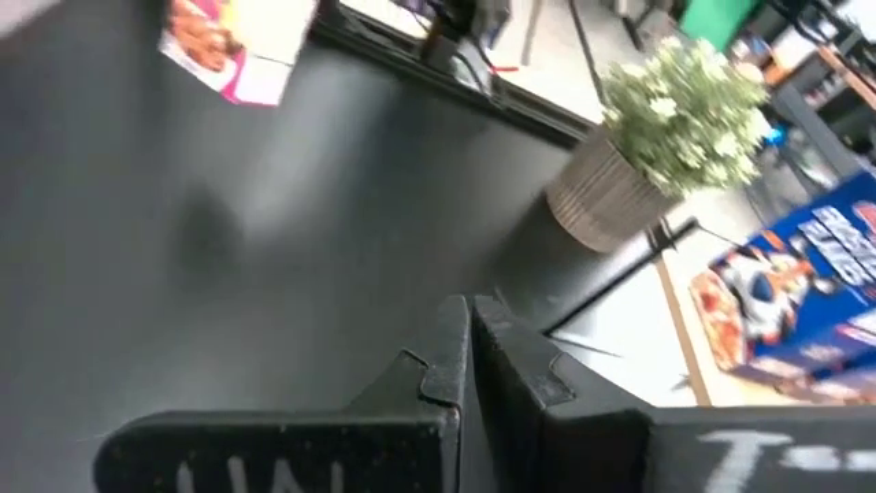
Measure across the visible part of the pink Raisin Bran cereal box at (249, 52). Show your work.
Physical size ~ 9.7 cm
Edges: (163, 52), (297, 52)
Apparent size = 297 - 163 = 134 px
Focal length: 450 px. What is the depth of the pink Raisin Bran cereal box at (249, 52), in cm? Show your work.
Distance = focal length * physical size / apparent size = 450 * 9.7 / 134 = 32.6 cm
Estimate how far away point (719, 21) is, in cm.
424.5
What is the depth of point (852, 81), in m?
3.06
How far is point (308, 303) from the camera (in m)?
0.35
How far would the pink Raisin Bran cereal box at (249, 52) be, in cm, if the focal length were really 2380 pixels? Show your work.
Distance = focal length * physical size / apparent size = 2380 * 9.7 / 134 = 172.3 cm
